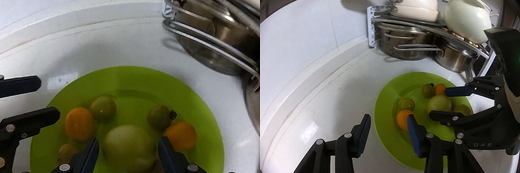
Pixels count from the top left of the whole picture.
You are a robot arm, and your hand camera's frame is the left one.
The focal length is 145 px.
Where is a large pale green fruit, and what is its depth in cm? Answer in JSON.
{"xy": [129, 149], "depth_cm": 10.2}
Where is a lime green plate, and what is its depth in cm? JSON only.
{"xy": [208, 127], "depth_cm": 14.8}
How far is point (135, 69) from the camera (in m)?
0.190
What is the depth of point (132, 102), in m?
0.180
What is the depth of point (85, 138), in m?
0.143
